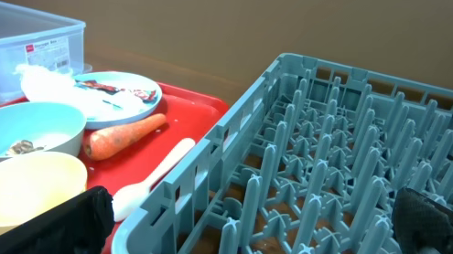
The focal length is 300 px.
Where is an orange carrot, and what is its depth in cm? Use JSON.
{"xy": [112, 139], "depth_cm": 36.8}
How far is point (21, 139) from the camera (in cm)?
37.9
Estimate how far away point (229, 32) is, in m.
0.64
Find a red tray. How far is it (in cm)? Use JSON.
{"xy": [193, 111], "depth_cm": 51.9}
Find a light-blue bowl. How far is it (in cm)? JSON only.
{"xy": [47, 122], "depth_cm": 39.5}
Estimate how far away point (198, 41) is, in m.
0.67
